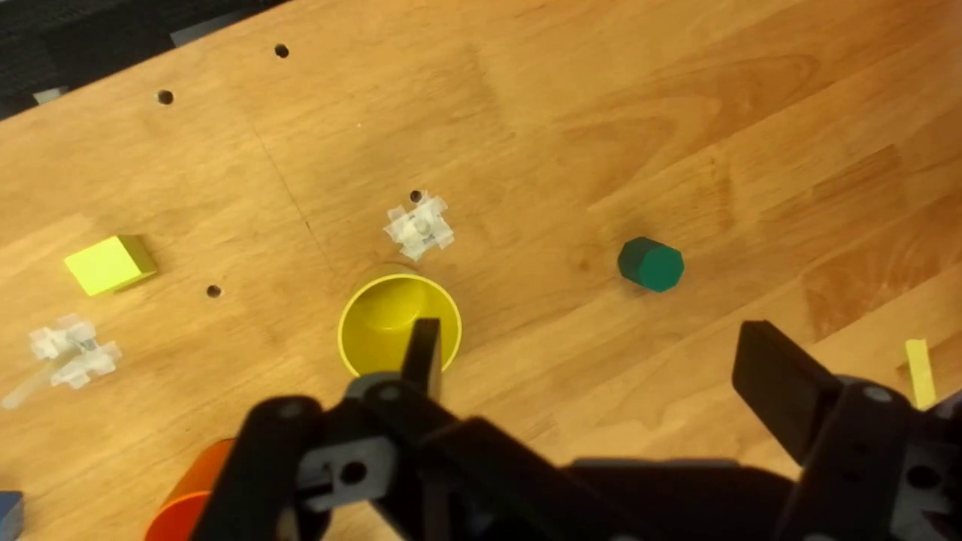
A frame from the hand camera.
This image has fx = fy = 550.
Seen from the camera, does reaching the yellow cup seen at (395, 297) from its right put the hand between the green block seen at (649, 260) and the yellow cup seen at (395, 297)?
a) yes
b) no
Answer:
a
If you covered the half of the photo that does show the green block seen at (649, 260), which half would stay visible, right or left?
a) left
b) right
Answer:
a
